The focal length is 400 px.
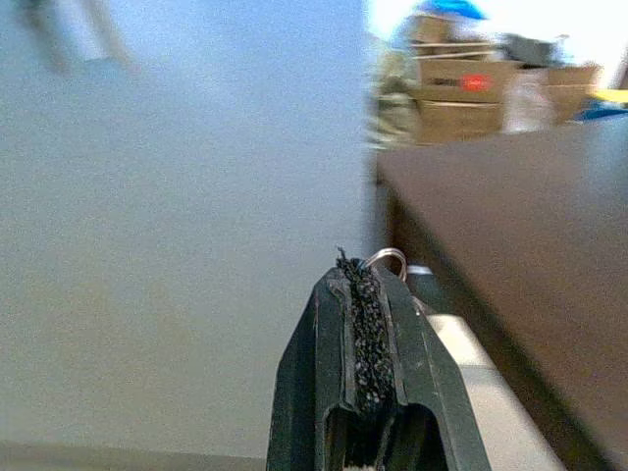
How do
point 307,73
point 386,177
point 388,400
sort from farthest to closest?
point 386,177 > point 307,73 > point 388,400

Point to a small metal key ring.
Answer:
(385,259)

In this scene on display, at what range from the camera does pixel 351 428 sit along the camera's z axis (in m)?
0.069

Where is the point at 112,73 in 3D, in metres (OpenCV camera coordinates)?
(-0.176, -0.141, 0.349)

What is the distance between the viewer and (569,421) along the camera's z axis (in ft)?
0.629

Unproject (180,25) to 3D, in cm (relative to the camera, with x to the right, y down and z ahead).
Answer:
(-10.8, -17.0, 32.4)

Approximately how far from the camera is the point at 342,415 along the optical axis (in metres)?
0.067

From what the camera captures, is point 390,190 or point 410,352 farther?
point 390,190

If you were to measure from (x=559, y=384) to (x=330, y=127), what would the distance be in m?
0.267

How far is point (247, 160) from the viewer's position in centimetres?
39.5

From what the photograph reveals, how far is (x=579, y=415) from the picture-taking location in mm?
184

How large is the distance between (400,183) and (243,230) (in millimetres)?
178

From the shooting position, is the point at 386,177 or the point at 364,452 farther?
the point at 386,177

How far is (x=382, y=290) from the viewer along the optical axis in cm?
9.0

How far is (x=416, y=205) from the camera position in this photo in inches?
14.40

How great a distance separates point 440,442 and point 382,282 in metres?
0.037

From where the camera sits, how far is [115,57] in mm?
340
